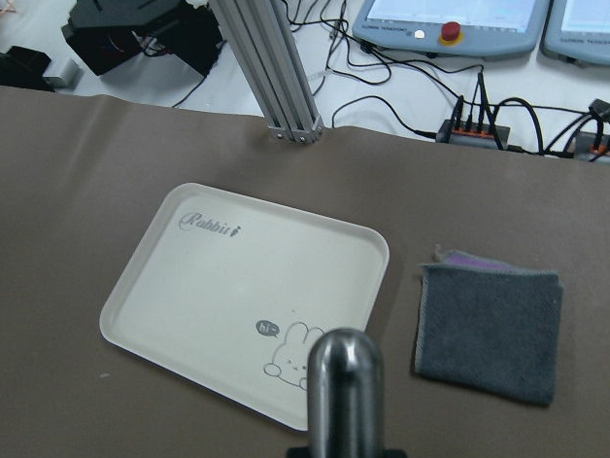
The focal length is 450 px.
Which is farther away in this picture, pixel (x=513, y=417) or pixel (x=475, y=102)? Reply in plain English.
As for pixel (x=513, y=417) and pixel (x=475, y=102), the farther away is pixel (x=475, y=102).

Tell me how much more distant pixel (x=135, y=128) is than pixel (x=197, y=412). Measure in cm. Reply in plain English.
Seen from the camera, pixel (x=135, y=128) lies further off than pixel (x=197, y=412) by about 22.2 centimeters.

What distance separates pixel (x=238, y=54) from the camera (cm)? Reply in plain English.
From the viewpoint of this photo, pixel (x=238, y=54) is 48.5 centimeters away.

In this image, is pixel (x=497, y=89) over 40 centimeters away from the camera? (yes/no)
yes

